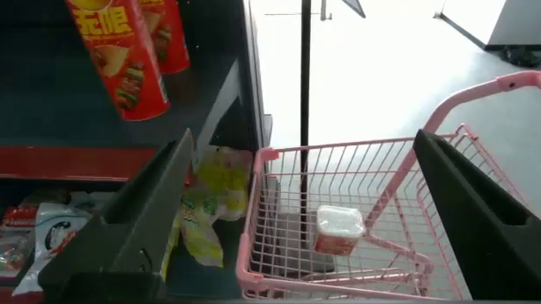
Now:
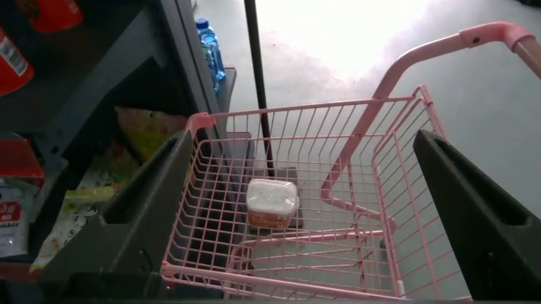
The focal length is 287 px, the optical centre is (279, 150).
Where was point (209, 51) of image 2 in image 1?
hidden
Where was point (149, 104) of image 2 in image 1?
[216, 140]
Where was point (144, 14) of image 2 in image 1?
[236, 62]
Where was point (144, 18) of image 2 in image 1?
[236, 66]
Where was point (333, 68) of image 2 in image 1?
[348, 118]
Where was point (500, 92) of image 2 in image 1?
[510, 141]
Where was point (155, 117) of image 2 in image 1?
[221, 152]
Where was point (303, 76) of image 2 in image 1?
[320, 125]
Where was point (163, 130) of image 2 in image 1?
[227, 164]
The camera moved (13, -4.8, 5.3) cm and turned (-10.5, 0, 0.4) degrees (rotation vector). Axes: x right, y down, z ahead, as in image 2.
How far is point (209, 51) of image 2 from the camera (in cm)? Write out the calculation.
In image 1: hidden, so can't triangulate
Estimated depth ≈ 88.6 cm
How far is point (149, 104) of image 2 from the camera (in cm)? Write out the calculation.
In image 1: (216, 140)
Lens distortion: small
With the camera's turn undone = (216, 140) rotated by (10.5, 0, -0.4) degrees = (214, 87)
Shift in x = 214 − 149 = 65 px
Pixels from centre = 214 − 279 = -65 px
Depth = (focal length × move right − pixels from centre × move ahead) ÷ shift = (287 × 13 − (-65) × 5.3) ÷ 65 = (3731 − (-344.5)) ÷ 65 = 4075.5 ÷ 65 = 62.7 cm
